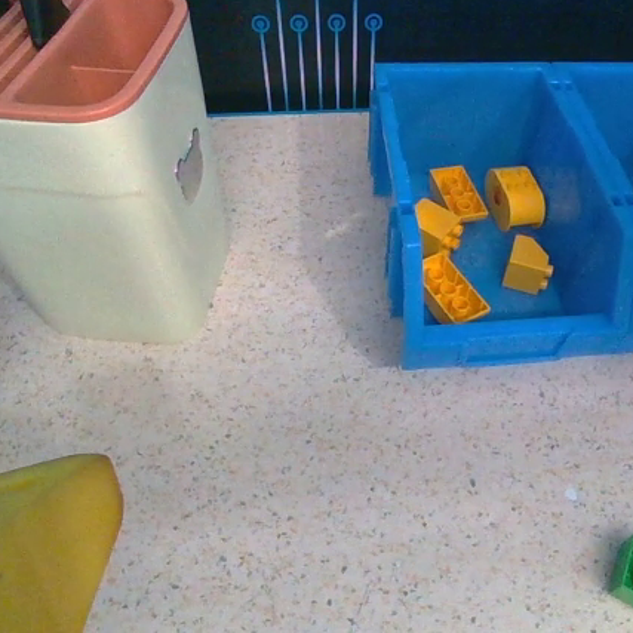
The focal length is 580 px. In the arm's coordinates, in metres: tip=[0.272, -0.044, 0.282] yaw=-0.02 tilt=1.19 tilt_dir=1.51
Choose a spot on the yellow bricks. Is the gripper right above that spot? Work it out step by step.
Yellow bricks: pixel (438, 226)
Spot straight below the gripper: below the picture
Error right in the picture ≈ 0.047 m
Error up in the picture ≈ 0.303 m
Picture right, in the arm's axes = (cos(yaw), sin(yaw)) = (cos(-0.02), sin(-0.02)) = (1.000, -0.020)
Picture up, in the arm's axes = (-sin(yaw), cos(yaw)) = (0.020, 1.000)
Move = error right * picture right + error up * picture up = 0.047 * (1.000, -0.020) + 0.303 * (0.020, 1.000) = (0.053, 0.302) m
Goal = tip + move = (0.272, -0.044) + (0.053, 0.302) = (0.325, 0.258) m
Length of the move = sqrt(0.053^2 + 0.302^2) = 0.307 m
Lined up (within 0.02 m)? 0.307 >= 0.02, so no
